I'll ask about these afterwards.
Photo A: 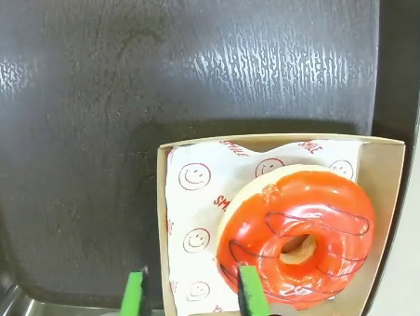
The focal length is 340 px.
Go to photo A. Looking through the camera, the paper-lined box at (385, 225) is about 18.1 cm away.
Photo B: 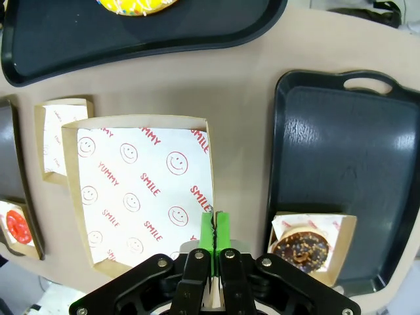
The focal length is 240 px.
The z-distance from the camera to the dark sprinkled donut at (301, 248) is 32.7 cm.
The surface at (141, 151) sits 16.7 cm from the camera.
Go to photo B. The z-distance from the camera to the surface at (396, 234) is 33.6 cm.
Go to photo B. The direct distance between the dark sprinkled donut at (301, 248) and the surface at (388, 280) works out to 24.7 cm.
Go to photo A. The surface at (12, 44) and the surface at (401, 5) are 22.6 cm apart.
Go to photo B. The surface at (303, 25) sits 27.8 cm from the camera.
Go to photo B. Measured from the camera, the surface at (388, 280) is 33.9 cm away.
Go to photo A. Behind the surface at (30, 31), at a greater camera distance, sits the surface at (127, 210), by 3.8 cm.
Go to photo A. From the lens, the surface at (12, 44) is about 16.6 cm away.
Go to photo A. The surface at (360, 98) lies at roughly 18.8 cm from the camera.
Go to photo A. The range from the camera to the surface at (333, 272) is 18.0 cm.
